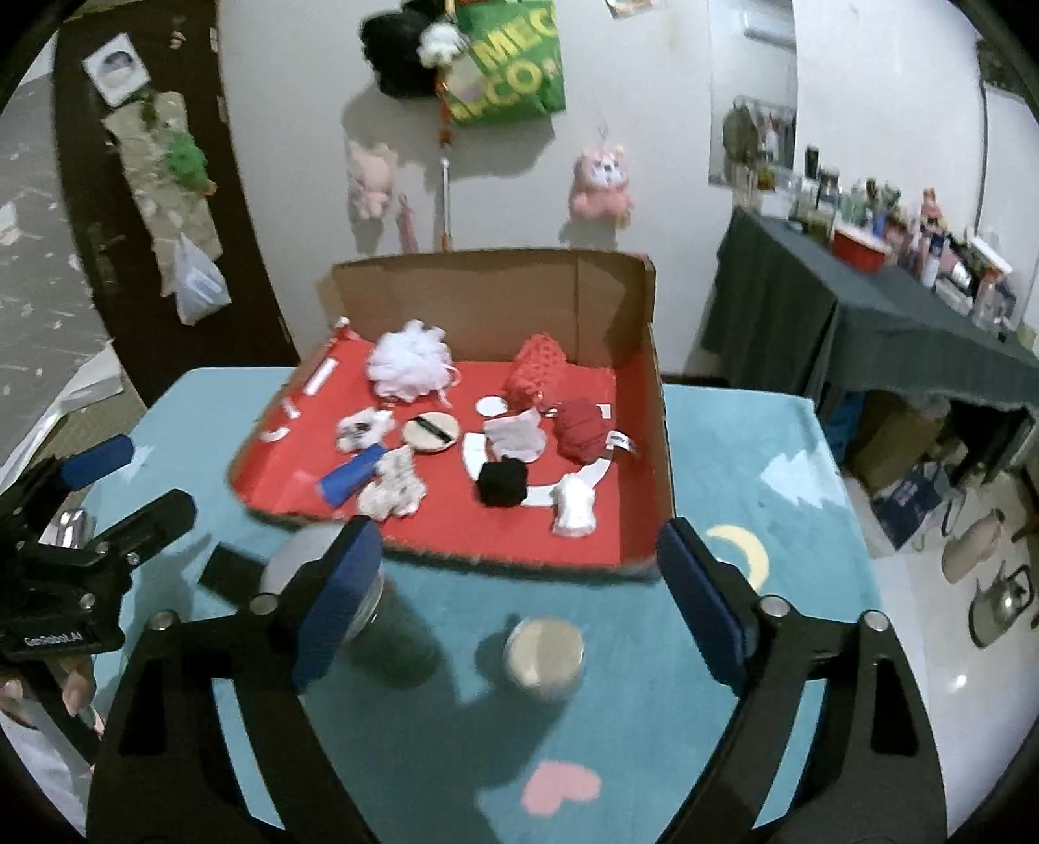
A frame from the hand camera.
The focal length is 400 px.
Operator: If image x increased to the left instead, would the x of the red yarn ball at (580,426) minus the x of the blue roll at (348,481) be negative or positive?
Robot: negative
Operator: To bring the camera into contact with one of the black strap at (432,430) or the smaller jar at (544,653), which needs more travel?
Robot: the black strap
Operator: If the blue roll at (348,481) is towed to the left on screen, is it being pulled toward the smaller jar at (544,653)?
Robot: no
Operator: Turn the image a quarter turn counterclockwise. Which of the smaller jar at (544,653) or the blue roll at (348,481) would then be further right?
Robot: the smaller jar
